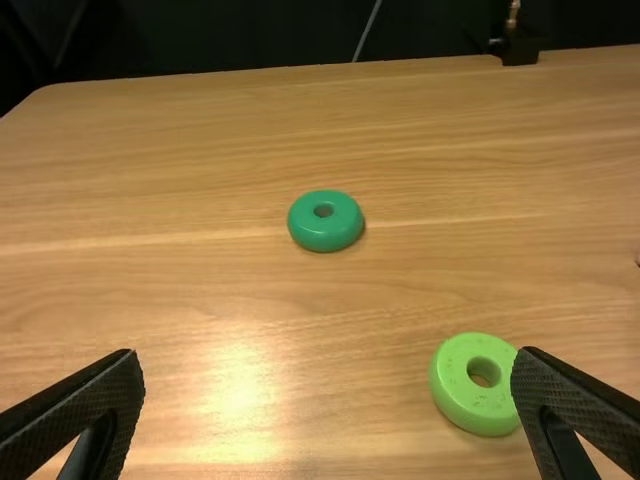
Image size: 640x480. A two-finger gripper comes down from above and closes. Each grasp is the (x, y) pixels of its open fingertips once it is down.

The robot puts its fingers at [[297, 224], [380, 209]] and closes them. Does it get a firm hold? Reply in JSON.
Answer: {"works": false, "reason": "finger_hits_object"}

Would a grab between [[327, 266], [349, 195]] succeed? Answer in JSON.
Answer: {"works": true}

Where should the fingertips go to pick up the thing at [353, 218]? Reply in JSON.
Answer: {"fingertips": [[274, 229], [376, 222]]}

